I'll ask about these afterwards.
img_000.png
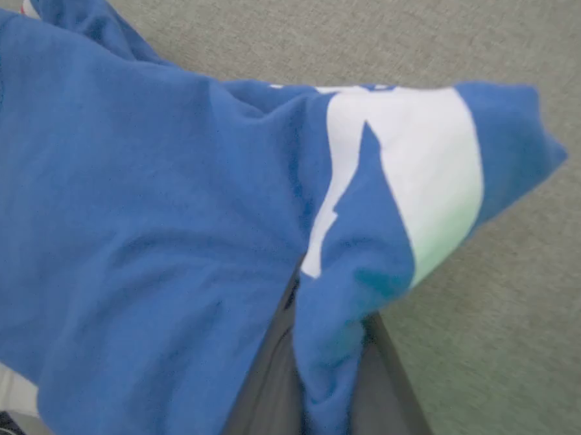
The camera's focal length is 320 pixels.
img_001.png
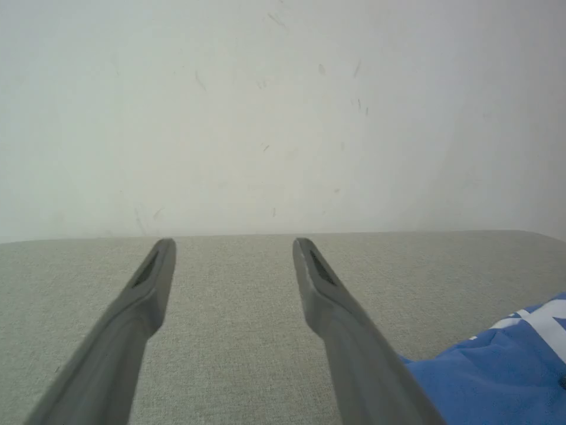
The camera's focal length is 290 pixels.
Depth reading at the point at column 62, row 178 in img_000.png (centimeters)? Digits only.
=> 12.1
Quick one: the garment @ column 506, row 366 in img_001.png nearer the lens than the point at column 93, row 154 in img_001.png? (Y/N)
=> Y
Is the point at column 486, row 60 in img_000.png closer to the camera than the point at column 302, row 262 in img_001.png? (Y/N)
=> N
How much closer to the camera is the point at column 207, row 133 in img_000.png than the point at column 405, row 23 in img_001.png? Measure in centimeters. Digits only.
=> 37.2
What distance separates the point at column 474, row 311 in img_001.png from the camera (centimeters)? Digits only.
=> 33.2
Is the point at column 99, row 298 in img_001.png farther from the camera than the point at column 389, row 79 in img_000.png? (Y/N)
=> Y
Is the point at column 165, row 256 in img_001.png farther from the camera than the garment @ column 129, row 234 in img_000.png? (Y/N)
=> N
